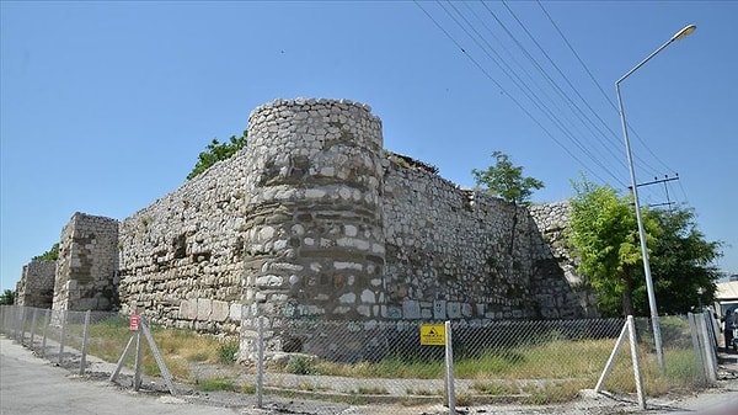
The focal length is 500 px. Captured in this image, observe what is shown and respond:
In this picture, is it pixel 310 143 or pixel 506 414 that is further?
pixel 310 143

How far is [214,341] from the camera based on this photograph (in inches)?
544

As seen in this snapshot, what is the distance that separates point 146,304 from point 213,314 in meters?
6.56

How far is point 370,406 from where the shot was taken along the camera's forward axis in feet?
26.4

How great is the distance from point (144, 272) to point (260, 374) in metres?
14.8

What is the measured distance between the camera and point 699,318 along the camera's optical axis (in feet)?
35.6

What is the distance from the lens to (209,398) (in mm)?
8523

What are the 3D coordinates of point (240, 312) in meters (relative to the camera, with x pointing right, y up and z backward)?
(-3.20, -2.60, -12.43)

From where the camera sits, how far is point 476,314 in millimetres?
17516

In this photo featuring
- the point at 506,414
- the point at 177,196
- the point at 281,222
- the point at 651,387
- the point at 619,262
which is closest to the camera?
the point at 506,414

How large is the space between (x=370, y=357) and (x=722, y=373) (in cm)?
867

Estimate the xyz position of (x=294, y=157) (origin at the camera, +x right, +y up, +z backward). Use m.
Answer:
(-1.76, 1.19, -11.83)

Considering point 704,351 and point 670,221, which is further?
point 670,221

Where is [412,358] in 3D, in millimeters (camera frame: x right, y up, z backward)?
(1021, -3539, -11680)

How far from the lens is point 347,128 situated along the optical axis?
12211mm

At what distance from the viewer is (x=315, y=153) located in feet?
38.9

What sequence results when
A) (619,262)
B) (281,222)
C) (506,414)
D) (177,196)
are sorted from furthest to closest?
(177,196)
(619,262)
(281,222)
(506,414)

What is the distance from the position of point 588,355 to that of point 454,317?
4.93 meters

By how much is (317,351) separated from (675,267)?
12.5 meters

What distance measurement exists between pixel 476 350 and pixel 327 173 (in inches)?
241

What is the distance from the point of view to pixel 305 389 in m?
8.75

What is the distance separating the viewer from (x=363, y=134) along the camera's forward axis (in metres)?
12.4
